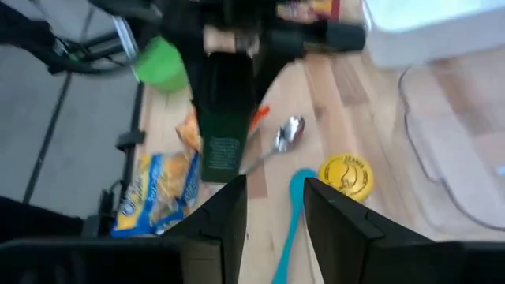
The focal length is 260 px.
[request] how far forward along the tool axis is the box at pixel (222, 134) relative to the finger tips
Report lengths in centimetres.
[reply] 5.3cm or so.
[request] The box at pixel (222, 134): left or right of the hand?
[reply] Left!
